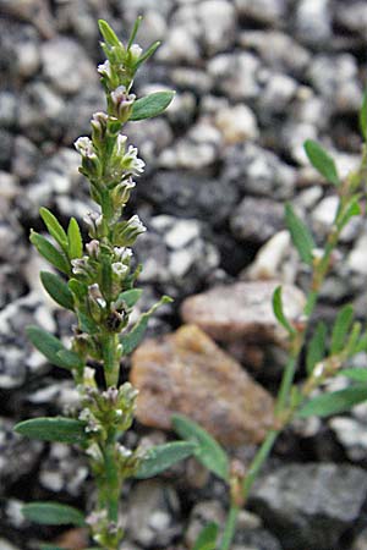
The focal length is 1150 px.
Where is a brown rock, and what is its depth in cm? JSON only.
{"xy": [200, 388], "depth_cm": 17.6}
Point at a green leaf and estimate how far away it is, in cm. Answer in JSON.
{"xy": [53, 429], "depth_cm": 13.7}
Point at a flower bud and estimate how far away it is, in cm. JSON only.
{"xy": [121, 103], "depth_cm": 12.3}
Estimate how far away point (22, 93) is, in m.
0.192
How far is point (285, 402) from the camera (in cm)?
17.2
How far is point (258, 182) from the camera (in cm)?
19.4
